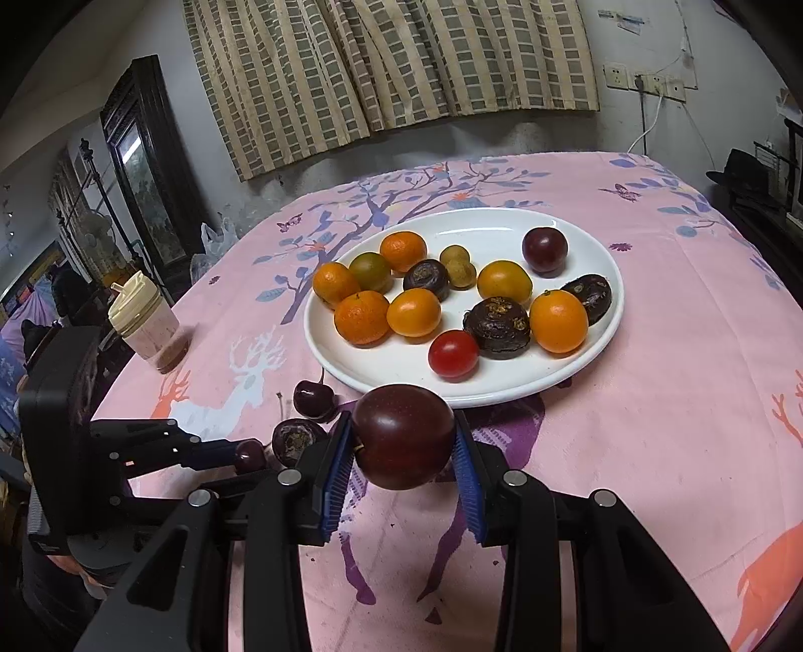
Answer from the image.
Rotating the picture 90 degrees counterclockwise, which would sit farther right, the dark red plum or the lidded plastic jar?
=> The dark red plum.
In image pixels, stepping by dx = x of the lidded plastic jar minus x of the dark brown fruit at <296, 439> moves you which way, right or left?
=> Left.
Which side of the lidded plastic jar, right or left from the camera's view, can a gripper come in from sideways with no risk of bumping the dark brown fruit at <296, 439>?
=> Left.
